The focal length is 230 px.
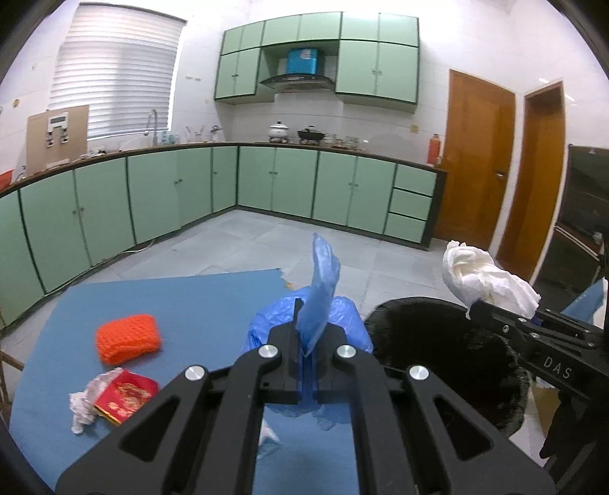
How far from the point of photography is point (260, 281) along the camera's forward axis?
1.497ft

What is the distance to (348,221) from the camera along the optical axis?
85.39 inches

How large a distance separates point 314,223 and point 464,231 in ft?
5.750

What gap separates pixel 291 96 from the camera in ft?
7.765

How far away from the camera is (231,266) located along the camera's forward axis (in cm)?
144.8

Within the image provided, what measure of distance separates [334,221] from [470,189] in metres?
1.616

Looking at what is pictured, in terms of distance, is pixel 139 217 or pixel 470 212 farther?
pixel 470 212

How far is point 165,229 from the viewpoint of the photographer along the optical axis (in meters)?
1.680

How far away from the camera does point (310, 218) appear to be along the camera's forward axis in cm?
230.7

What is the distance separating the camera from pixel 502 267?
1859 mm

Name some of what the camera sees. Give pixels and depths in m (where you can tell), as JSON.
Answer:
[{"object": "black-lined trash bin", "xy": [448, 354], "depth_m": 0.388}, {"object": "blue plastic bag", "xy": [307, 328], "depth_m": 0.086}, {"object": "red packet", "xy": [128, 396]}, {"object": "blue mat", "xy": [183, 300], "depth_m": 0.373}, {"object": "orange foam net", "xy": [129, 339]}, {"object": "crumpled white scrap", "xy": [81, 403]}]

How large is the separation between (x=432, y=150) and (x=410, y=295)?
1442 millimetres

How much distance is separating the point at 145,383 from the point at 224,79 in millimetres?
3031

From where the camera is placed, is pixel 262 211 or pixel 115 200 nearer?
pixel 115 200

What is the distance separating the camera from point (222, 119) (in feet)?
8.257

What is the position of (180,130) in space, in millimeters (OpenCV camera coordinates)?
(-1352, -1277, 1992)

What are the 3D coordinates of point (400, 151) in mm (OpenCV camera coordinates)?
(1002, -1051, 2204)

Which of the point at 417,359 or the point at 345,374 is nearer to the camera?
the point at 345,374
